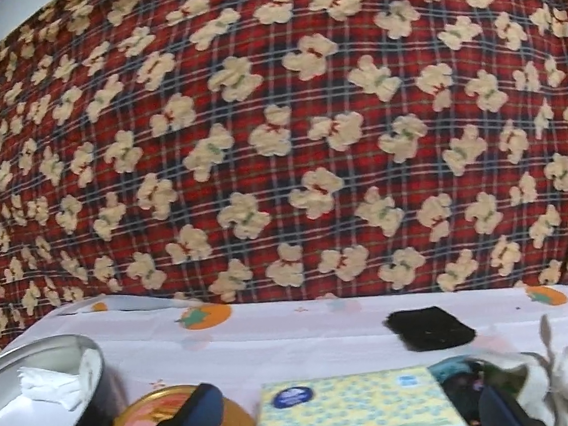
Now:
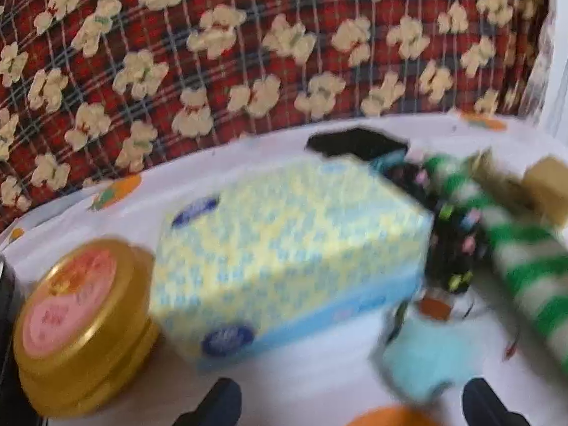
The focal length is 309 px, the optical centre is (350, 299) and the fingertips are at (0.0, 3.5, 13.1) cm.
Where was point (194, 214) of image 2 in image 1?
[292, 401]
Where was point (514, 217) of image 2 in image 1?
[556, 416]
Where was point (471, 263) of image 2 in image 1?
out of view
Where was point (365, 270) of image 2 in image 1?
out of view
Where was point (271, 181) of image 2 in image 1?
[358, 386]
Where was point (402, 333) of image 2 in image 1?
out of view
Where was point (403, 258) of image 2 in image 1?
out of view
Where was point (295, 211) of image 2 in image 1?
[374, 424]
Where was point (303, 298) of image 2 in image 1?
out of view
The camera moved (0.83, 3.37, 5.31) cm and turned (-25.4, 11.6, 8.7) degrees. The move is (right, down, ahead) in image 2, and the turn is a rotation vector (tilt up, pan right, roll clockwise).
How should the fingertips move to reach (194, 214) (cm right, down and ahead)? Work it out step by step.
Match in image 1: (292, 401)
Lens distortion: too large to triangulate
Estimated depth ≈ 14.8 cm
Right of the camera ≈ -8.5 cm
Down from the camera ≈ -4.6 cm
Offset = (right, down, depth) − fingertips = (-8.5, -4.6, 14.8) − (0.0, 3.5, 13.1) = (-8.5, -8.1, 1.7) cm
Is that point where the fingertips would close? no
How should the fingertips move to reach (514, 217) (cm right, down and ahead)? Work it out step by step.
Match in image 1: (556, 416)
Lens distortion: too large to triangulate
Estimated depth ≈ 17.3 cm
Right of the camera ≈ 10.6 cm
Down from the camera ≈ -5.3 cm
Offset = (right, down, depth) − fingertips = (10.6, -5.3, 17.3) − (0.0, 3.5, 13.1) = (10.6, -8.8, 4.2) cm
Is that point where the fingertips would close? no
